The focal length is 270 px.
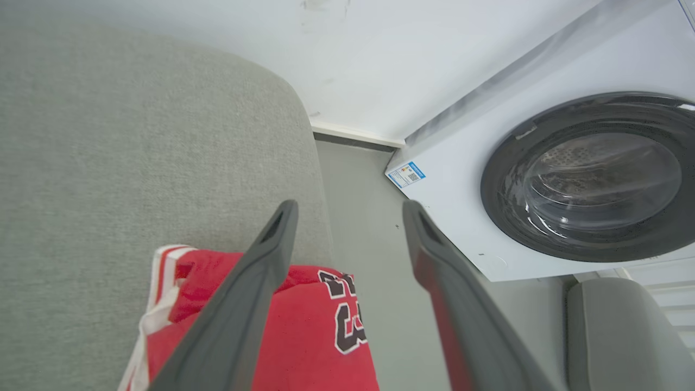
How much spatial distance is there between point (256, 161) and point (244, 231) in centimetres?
7.2

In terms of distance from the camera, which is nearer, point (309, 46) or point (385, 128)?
point (309, 46)

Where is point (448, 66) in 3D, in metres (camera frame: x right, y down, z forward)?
(0.248, -0.307, 0.638)

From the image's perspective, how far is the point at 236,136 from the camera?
257 millimetres

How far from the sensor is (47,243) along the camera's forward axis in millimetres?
153

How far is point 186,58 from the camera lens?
25.6 centimetres

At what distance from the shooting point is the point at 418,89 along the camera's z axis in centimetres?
70.2

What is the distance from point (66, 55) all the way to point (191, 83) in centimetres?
9.0

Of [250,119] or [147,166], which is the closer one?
[147,166]

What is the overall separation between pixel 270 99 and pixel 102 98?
152 mm

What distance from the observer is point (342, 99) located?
0.697 m

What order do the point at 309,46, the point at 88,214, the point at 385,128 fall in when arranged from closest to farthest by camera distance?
1. the point at 88,214
2. the point at 309,46
3. the point at 385,128

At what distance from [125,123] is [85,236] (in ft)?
0.294

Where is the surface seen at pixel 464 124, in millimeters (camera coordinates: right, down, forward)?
(283, -165, 632)

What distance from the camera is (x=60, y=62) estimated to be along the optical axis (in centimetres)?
18.9

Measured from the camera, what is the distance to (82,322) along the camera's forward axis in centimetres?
15.2

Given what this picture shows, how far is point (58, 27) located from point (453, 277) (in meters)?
0.329

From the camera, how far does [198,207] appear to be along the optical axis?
0.214m

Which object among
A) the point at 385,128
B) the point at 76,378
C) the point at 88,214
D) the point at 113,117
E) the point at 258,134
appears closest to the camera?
the point at 76,378

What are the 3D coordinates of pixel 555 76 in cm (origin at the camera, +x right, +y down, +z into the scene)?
(38.8, -21.7, 47.7)

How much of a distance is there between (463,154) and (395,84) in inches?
9.70

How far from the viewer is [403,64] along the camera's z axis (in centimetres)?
61.0

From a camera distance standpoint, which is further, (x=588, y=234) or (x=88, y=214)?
(x=588, y=234)
